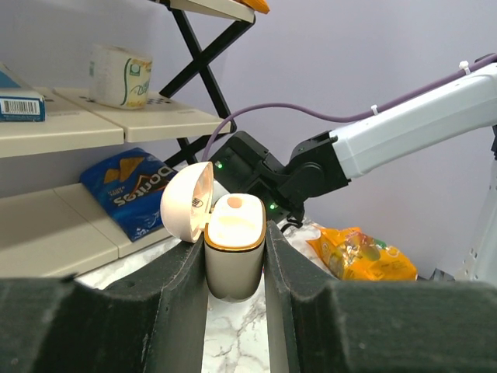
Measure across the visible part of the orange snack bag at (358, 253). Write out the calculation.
Physical size ≈ 17.5 cm
Edges: (316, 252), (405, 256)
Size in pixels = sqrt((405 - 316)^2 + (256 - 252)^2) = 89 px
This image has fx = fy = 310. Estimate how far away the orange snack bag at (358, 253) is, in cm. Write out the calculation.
Depth = focal length * physical size / size in pixels = 310 * 17.5 / 89 = 61.0 cm
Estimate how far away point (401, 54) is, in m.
0.656
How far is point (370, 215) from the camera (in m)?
0.773
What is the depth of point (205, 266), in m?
0.090
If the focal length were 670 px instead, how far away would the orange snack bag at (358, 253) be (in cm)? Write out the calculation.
Depth = focal length * physical size / size in pixels = 670 * 17.5 / 89 = 131.7 cm
